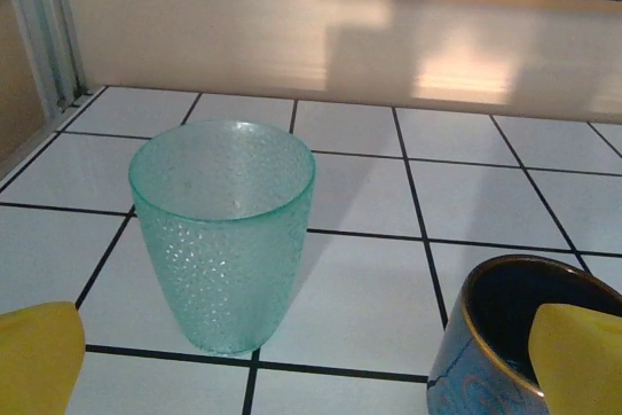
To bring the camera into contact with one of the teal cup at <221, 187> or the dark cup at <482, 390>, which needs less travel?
The dark cup.
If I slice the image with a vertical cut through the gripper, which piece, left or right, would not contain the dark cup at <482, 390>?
Left.
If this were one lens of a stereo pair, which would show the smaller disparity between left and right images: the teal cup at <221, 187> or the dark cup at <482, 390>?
The teal cup.
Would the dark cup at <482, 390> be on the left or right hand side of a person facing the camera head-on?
Left.
